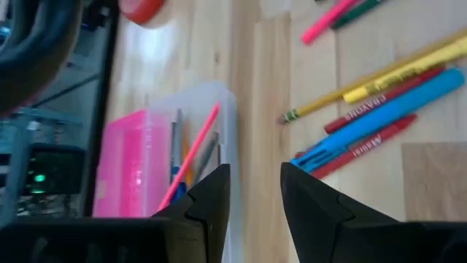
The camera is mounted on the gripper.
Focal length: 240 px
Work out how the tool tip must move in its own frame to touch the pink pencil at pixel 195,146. left 2.2 inches, down 2.1 inches, forward 6.2 inches
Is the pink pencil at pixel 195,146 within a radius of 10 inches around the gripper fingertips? yes
